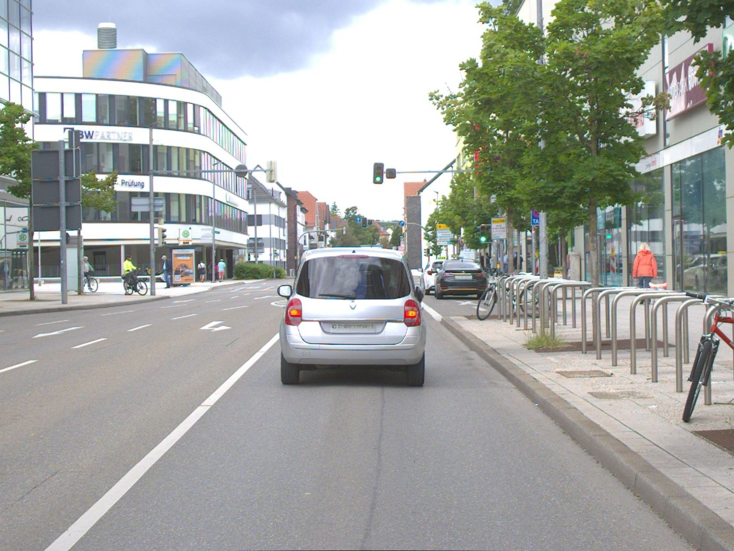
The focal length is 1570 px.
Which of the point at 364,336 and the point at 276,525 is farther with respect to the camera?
the point at 364,336

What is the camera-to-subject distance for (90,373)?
809 inches

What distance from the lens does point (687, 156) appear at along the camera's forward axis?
42193 millimetres

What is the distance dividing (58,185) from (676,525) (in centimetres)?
4765

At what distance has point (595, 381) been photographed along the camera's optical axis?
17.4 metres

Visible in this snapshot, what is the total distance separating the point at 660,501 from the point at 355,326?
774cm

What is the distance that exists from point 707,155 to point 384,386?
23173 millimetres

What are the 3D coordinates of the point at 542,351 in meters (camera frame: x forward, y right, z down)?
(22.60, 2.52, 1.08)

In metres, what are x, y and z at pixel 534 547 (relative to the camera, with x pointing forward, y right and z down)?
(8.47, 0.90, 1.45)

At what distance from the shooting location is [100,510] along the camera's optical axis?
940 centimetres

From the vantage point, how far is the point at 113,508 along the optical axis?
371 inches

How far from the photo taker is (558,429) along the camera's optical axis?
552 inches

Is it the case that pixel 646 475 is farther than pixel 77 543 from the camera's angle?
Yes

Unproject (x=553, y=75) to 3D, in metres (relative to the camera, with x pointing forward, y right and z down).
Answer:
(21.77, 2.58, -2.75)

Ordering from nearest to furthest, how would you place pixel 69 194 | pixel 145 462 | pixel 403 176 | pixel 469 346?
pixel 145 462, pixel 469 346, pixel 69 194, pixel 403 176

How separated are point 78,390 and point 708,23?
9.51 m

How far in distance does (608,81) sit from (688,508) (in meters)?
13.0

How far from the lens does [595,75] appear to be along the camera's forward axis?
21.7 m

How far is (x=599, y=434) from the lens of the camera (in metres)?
12.5

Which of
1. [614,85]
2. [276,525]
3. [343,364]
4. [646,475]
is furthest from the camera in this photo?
[614,85]

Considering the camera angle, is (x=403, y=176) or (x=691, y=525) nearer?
(x=691, y=525)

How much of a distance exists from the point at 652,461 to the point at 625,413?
3.18 meters

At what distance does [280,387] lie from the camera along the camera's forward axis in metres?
18.1
